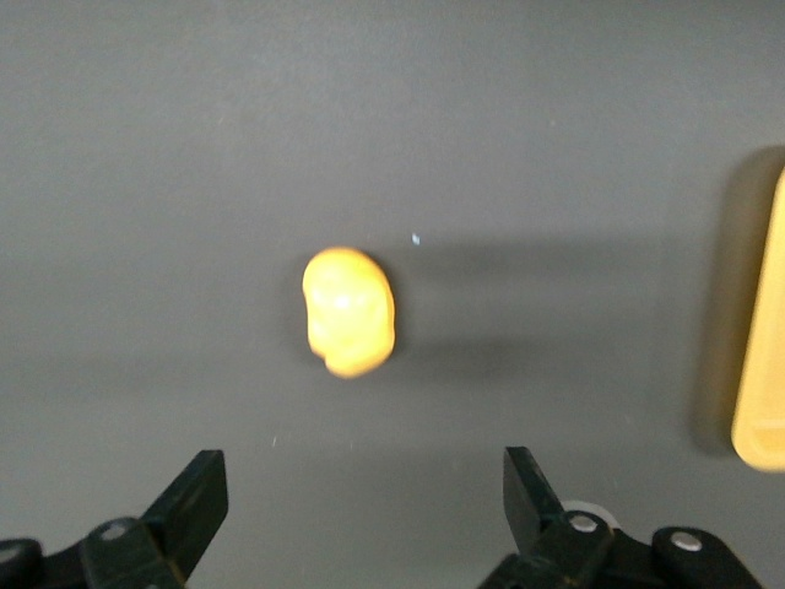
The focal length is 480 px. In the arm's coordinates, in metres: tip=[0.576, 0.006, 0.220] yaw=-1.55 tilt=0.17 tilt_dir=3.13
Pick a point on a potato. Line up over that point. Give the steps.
Potato: at (350, 312)
Where the gripper would land: (383, 321)
Gap right in the picture ~ -0.022 m
Gap up in the picture ~ 0.008 m
Picture right, in the arm's axes = (cos(yaw), sin(yaw)) = (cos(-1.55), sin(-1.55)) = (0.021, -1.000)
Picture up, in the arm's axes = (-sin(yaw), cos(yaw)) = (1.000, 0.021)
Move = gap right * picture right + gap up * picture up = -0.022 * (0.021, -1.000) + 0.008 * (1.000, 0.021) = (0.008, 0.022) m
New position = tip + move = (0.576, 0.006) + (0.008, 0.022) = (0.584, 0.028) m
Length of the move = sqrt(0.008**2 + 0.022**2) = 0.023 m
Already lined up (within 0.02 m)? 0.023 >= 0.02, so no
